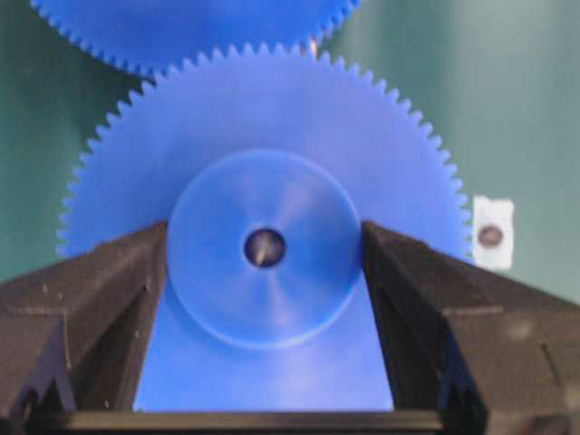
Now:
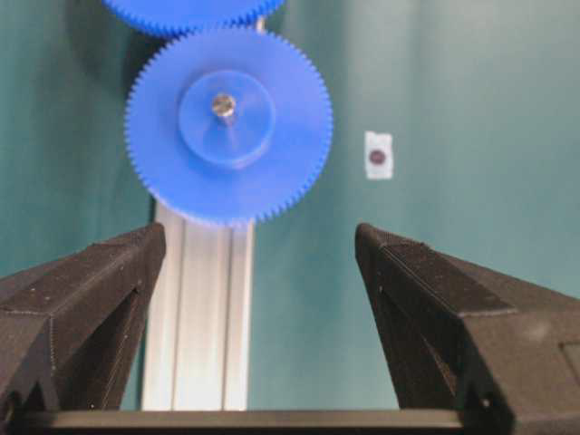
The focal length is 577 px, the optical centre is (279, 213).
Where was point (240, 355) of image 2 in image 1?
out of view
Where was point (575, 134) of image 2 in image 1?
out of view
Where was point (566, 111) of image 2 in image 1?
out of view
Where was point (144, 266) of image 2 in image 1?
on the gripper
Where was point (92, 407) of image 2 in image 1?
on the gripper
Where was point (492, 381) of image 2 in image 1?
on the gripper
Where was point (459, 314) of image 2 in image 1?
on the gripper
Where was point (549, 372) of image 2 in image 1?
on the gripper
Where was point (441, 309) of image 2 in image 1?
on the gripper
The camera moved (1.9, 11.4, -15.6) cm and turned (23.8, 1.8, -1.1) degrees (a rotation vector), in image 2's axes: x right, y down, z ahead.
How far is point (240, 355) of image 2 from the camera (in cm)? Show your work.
In image 1: out of view, so can't triangulate
Depth by eye ≈ 34.9 cm
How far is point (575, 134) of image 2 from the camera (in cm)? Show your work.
In image 1: out of view, so can't triangulate
Depth by eye ≈ 38.2 cm
